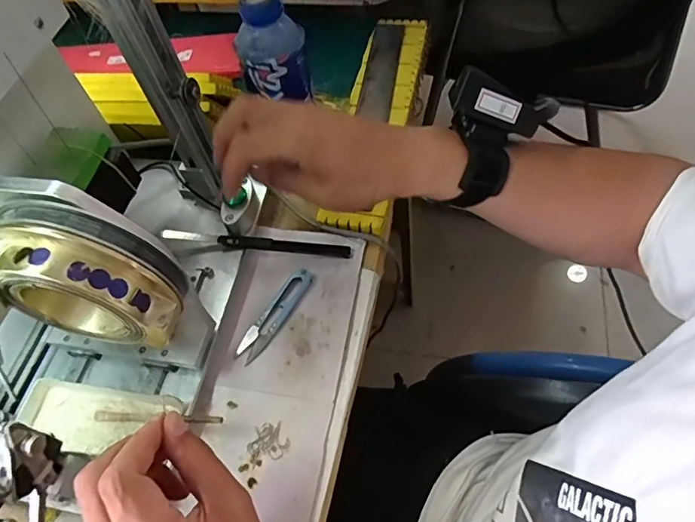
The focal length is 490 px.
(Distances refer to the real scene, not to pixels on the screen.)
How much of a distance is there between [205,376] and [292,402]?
0.080 meters

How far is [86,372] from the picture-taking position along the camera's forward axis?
16.45 inches

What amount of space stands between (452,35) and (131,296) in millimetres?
782

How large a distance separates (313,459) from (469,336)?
2.579 ft

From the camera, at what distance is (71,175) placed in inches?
15.42

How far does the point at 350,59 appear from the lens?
2.723ft

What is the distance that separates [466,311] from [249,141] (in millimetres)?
851

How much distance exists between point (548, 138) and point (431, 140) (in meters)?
0.100

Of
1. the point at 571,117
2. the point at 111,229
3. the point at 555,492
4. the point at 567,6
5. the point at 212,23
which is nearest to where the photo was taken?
the point at 111,229

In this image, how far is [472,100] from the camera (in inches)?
14.58

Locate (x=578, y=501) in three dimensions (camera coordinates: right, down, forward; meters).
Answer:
(0.151, 0.157, 0.319)

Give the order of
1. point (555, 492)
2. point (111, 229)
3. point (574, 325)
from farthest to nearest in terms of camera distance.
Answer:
point (574, 325)
point (555, 492)
point (111, 229)

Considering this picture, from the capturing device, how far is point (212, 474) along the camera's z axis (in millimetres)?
294

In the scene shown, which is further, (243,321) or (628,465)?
(243,321)

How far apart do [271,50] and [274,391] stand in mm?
317

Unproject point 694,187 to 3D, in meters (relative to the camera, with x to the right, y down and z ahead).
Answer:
(0.259, -0.055, 0.364)

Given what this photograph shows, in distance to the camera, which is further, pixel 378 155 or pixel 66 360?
pixel 66 360

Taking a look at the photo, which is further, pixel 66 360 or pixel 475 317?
pixel 475 317

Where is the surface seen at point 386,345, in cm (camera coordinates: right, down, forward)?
(8.8, 19.0, 110.4)

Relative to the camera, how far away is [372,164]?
0.362m

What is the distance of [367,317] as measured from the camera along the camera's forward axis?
1.438 feet

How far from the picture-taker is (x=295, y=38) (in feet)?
1.566

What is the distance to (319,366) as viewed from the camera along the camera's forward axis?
0.419 meters
